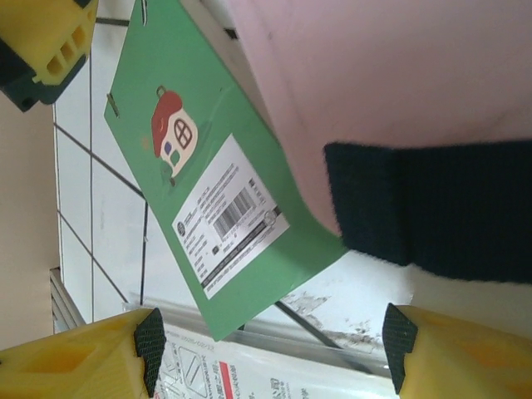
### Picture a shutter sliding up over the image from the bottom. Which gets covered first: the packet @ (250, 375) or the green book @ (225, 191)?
The packet

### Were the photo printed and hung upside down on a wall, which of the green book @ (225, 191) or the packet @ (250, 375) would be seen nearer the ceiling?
The packet

